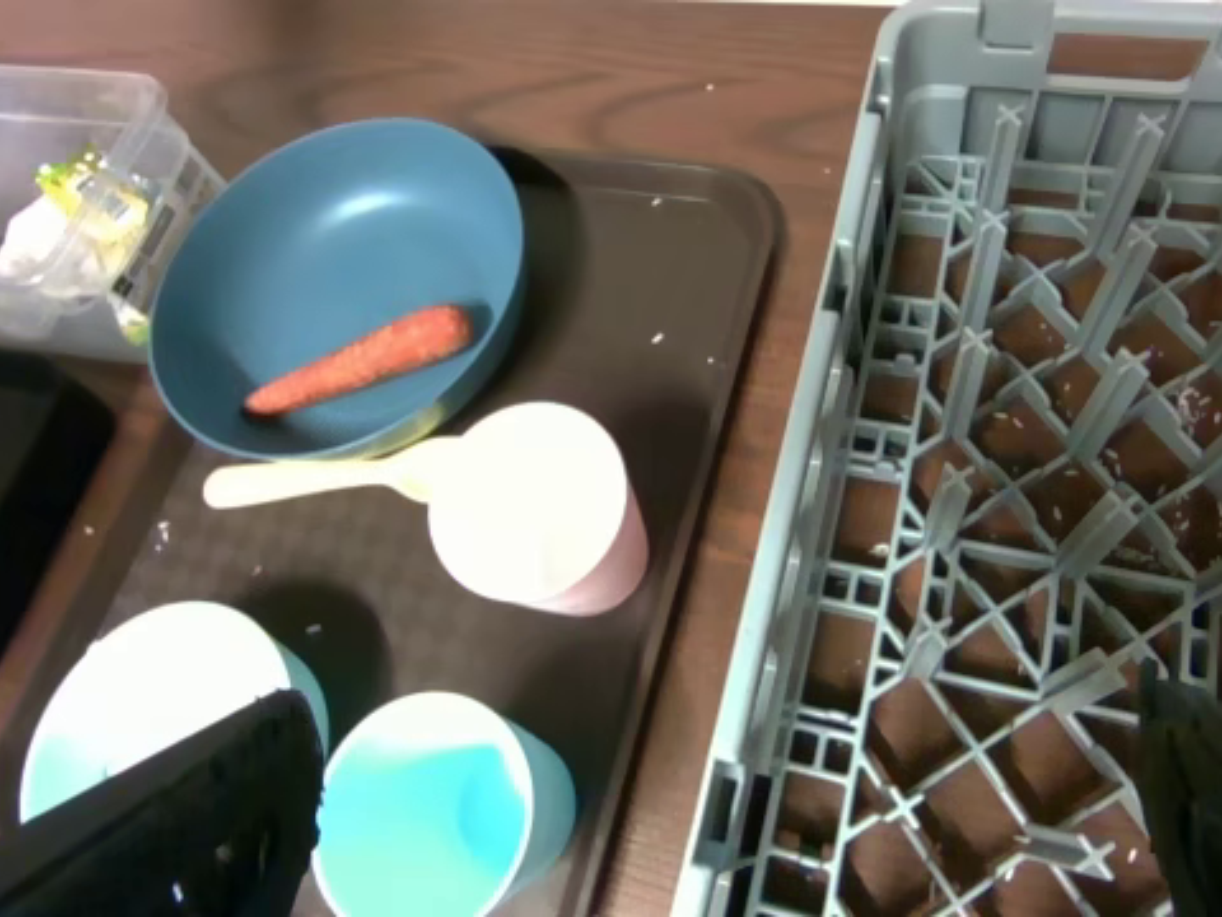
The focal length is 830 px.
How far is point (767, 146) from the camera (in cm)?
46.0
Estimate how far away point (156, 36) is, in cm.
59.3
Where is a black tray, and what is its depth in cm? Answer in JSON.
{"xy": [653, 233], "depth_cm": 44.9}
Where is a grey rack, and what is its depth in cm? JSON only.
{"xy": [1157, 447], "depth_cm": 35.4}
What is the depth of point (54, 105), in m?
0.45
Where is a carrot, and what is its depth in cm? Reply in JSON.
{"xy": [426, 334], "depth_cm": 40.6}
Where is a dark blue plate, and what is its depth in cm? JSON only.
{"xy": [365, 230], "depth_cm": 47.2}
